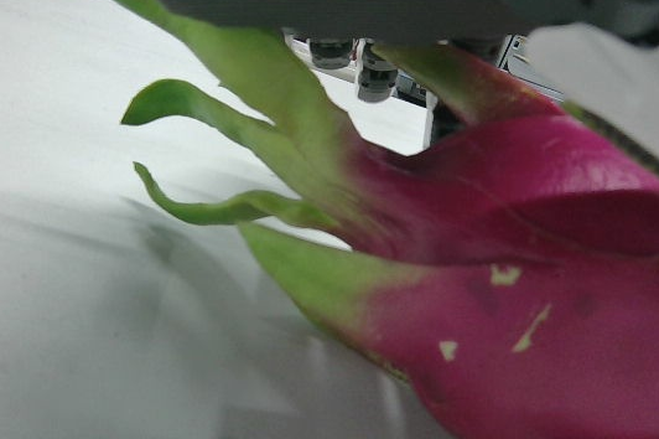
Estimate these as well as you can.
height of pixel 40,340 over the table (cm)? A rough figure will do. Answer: 0
